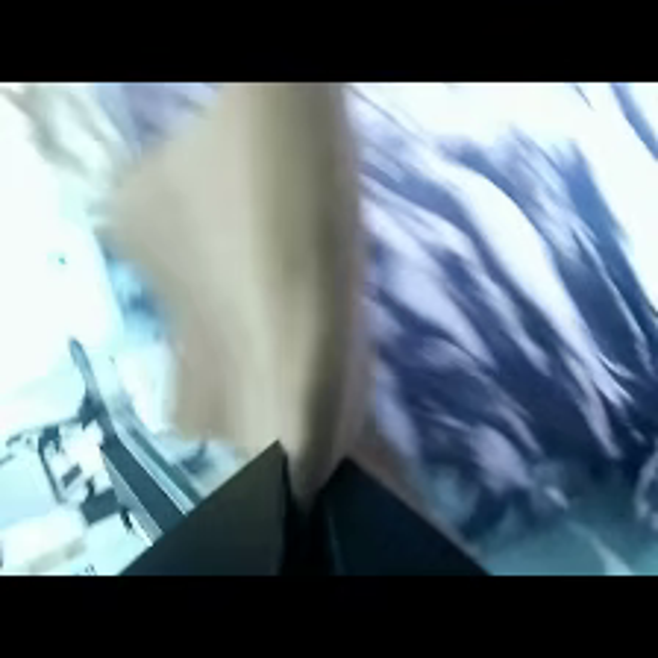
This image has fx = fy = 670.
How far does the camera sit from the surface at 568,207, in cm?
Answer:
18.4 cm
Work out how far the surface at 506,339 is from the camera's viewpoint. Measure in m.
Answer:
0.231 m
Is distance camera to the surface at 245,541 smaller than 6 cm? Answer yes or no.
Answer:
no
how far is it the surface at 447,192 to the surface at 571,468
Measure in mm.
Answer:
104 mm
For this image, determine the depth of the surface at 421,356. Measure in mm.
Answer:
281 mm
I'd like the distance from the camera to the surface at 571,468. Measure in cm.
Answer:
23.3 cm
